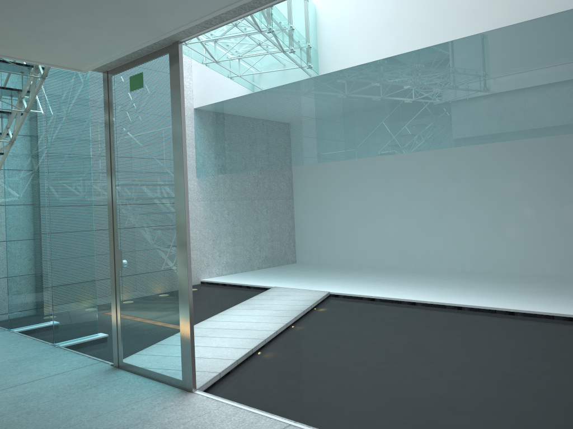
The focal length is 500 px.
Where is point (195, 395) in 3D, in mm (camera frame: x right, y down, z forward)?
(-517, 1123, 2801)

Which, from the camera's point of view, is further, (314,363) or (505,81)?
(505,81)

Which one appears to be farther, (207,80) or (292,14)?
(207,80)

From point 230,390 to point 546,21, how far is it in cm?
407

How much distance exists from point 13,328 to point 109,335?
1738 millimetres

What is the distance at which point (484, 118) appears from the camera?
4.78 metres

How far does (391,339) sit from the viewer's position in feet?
13.1

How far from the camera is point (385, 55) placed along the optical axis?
5.47 m

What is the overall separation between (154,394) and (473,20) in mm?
4337

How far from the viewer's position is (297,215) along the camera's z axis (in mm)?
9303

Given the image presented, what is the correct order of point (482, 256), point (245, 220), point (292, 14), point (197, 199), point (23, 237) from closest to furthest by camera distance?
point (23, 237) < point (292, 14) < point (482, 256) < point (197, 199) < point (245, 220)

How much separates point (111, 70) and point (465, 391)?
3030 mm

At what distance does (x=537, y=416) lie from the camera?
97.1 inches

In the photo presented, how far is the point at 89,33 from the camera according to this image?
2611mm

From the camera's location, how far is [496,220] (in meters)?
6.94

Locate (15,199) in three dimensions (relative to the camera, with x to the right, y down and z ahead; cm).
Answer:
(-247, 2, 452)

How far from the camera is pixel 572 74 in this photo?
4288 millimetres

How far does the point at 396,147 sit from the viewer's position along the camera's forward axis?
17.7 ft

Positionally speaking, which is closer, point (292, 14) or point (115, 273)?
point (115, 273)

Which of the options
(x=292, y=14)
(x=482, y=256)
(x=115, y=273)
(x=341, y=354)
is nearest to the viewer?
(x=115, y=273)

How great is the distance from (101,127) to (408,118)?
3.19 meters

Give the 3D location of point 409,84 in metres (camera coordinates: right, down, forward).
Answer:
(1.32, -1.20, 5.29)

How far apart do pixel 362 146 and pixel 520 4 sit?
2.09 m
